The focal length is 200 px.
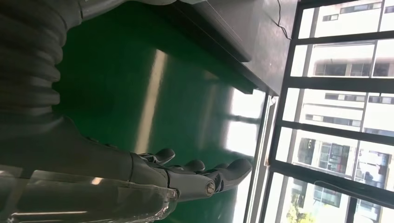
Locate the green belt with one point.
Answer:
(116, 88)

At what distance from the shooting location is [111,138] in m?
0.28

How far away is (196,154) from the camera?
45.7 centimetres

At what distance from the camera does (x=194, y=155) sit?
1.489 ft
